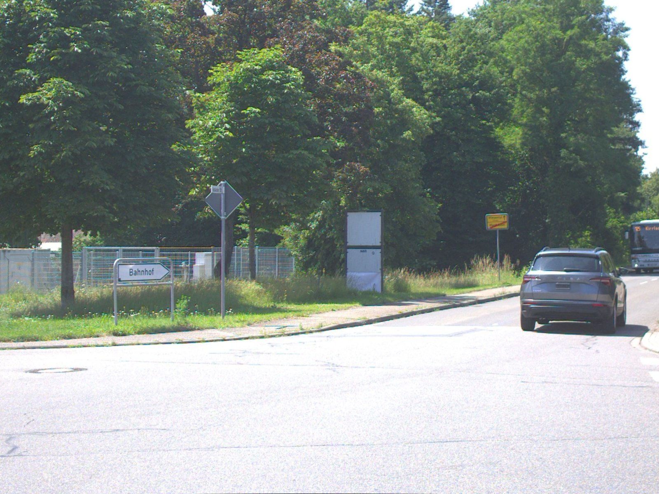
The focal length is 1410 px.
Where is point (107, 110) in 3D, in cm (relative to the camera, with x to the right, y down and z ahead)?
(-524, -321, 3320)

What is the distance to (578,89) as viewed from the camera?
260 feet

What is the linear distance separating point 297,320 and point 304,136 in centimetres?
1566

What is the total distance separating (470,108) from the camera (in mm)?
79394

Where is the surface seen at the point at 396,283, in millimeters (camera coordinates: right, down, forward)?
(2145, 1139, 45151)

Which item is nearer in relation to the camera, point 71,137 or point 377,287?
point 71,137

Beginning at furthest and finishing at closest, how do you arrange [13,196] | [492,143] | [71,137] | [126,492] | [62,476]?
[492,143] → [13,196] → [71,137] → [62,476] → [126,492]

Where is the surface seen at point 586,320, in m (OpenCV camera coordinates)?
(4.75, 1.34, 26.14)

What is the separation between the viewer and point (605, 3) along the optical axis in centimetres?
7998

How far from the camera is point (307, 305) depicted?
33729mm

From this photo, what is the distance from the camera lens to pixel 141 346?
72.9 feet

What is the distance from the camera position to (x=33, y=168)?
32.2 meters

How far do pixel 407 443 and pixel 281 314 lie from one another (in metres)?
19.3

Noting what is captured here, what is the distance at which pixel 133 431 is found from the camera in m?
11.3

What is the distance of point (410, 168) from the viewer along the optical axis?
57.3 meters

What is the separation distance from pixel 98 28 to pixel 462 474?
84.2 feet

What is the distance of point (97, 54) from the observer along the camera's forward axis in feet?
106

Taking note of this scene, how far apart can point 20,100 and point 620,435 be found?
24053 millimetres

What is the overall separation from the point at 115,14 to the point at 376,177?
52.9 ft

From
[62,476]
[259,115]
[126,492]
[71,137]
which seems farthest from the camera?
[259,115]

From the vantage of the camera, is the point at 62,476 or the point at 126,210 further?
the point at 126,210

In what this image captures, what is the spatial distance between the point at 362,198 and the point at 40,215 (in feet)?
49.9

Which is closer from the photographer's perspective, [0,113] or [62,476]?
[62,476]
